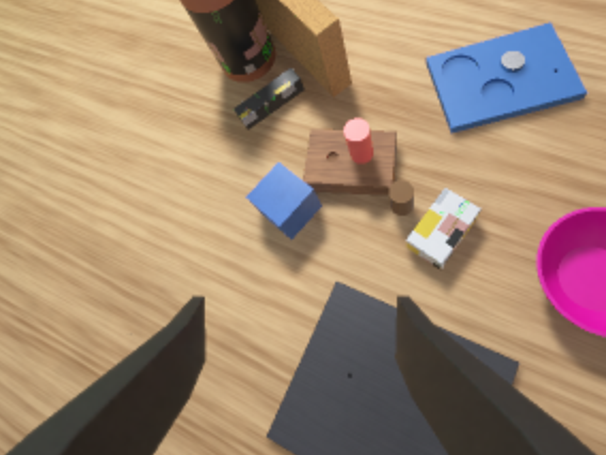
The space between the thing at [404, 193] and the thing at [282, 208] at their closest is 67 millimeters.
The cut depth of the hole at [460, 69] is 4 millimeters.
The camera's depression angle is 69°.
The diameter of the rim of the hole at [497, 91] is 30 millimeters.
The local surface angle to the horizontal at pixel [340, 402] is 0°.
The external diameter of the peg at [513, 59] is 22 millimeters.
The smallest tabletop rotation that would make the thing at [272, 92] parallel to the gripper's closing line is 34°.
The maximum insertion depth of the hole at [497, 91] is 6 millimeters.
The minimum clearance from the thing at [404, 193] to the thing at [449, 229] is 16 millimeters.
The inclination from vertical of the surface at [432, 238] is 89°.
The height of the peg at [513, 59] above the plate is 7 millimeters.
